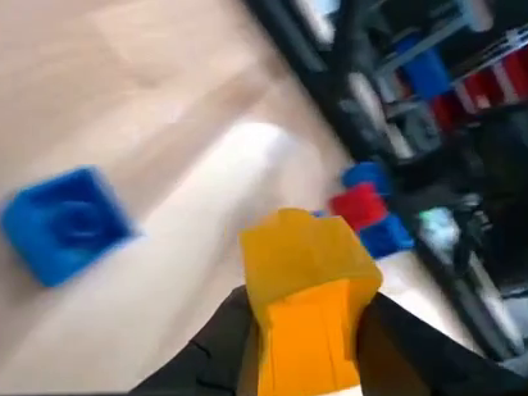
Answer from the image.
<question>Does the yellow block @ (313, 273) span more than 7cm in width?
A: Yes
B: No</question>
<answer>B: No</answer>
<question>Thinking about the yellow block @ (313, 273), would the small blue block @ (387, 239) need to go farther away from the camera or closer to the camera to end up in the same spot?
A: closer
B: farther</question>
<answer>A: closer</answer>
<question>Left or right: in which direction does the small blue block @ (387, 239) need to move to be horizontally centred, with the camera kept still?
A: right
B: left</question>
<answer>B: left</answer>
